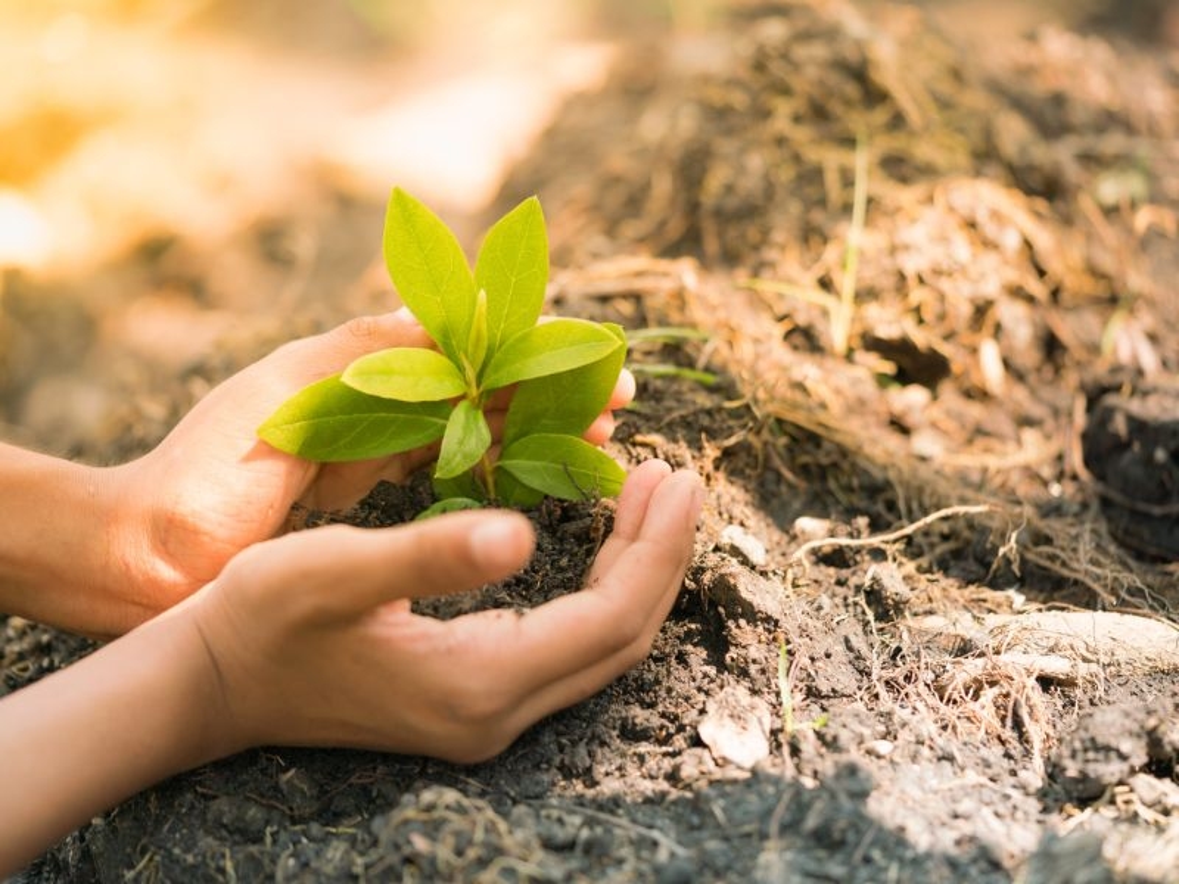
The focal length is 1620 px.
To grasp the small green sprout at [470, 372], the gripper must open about 4 inches.
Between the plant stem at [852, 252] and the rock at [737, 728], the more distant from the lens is the plant stem.
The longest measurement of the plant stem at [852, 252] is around 3 inches.
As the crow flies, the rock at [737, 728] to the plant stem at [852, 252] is 9 inches.
